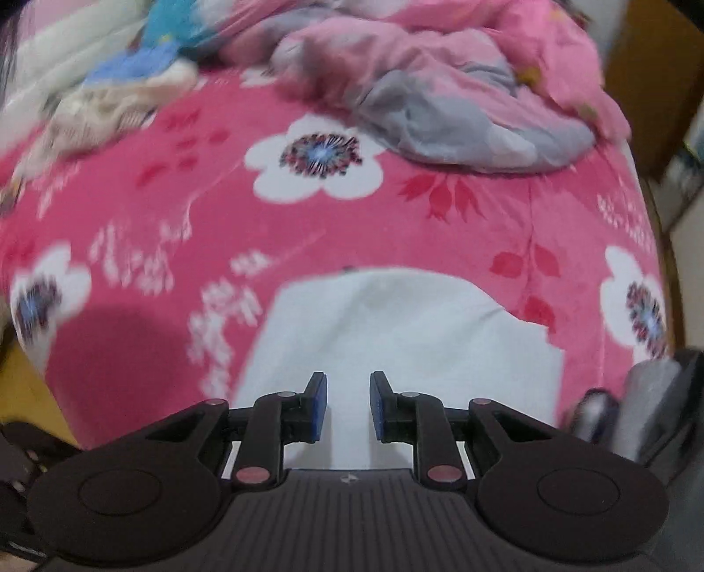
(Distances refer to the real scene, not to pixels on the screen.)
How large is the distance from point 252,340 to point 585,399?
0.331 m

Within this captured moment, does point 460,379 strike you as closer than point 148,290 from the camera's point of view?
Yes

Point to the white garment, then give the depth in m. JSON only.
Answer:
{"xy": [396, 334], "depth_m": 0.224}

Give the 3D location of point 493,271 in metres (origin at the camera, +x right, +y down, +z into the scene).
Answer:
(0.176, -0.037, 0.372)

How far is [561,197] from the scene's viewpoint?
453 millimetres

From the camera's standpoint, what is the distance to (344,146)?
0.489m

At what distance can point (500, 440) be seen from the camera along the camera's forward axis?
0.213ft

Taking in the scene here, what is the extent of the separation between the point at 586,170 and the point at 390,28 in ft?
1.564

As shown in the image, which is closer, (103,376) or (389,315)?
(389,315)

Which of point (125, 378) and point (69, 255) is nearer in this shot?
point (125, 378)

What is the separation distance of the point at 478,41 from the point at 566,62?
0.724 ft

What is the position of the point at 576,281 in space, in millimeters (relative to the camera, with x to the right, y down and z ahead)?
(306, -27, 363)

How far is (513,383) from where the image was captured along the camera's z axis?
0.207 meters

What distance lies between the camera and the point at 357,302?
229mm

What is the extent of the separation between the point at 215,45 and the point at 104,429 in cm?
93.5

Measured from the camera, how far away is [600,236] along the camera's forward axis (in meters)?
0.413

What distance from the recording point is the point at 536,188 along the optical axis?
18.02 inches

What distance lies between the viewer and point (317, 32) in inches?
15.40
